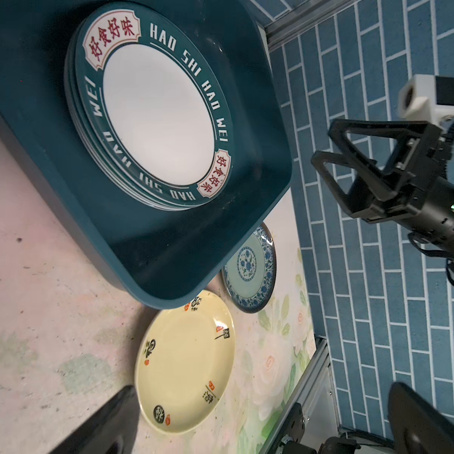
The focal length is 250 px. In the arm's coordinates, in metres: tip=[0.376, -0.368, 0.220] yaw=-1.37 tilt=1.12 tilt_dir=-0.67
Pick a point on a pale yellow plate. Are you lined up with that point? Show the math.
Pale yellow plate: pixel (186, 361)
Spot straight below the gripper: (41, 341)
Error right in the image ≈ 0.149 m
Error up in the image ≈ -0.045 m
Image right, in the arm's axes = (cos(yaw), sin(yaw)) = (cos(-1.37), sin(-1.37)) = (0.199, -0.980)
Image up, in the arm's axes = (-sin(yaw), cos(yaw)) = (0.980, 0.199)
Move = error right × image right + error up × image up = 0.149 × (0.199, -0.980) + (-0.045) × (0.980, 0.199) = (-0.014, -0.155) m
New position = tip + move = (0.376, -0.368) + (-0.014, -0.155) = (0.362, -0.523) m
Distance to move = √((-0.014)² + (-0.155)²) = 0.156 m
Lined up (within 0.02 m)? 0.156 ≥ 0.02, so no
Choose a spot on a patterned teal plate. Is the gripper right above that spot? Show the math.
Patterned teal plate: pixel (249, 271)
Spot straight below the gripper: (41, 341)
Error right in the image ≈ 0.275 m
Error up in the image ≈ 0.068 m
Image right, in the arm's axes = (cos(yaw), sin(yaw)) = (cos(-1.37), sin(-1.37)) = (0.199, -0.980)
Image up, in the arm's axes = (-sin(yaw), cos(yaw)) = (0.980, 0.199)
Move = error right × image right + error up × image up = 0.275 × (0.199, -0.980) + 0.068 × (0.980, 0.199) = (0.121, -0.256) m
New position = tip + move = (0.376, -0.368) + (0.121, -0.256) = (0.497, -0.624) m
Distance to move = √(0.121² + (-0.256)²) = 0.283 m
Lined up (within 0.02 m)? 0.283 ≥ 0.02, so no
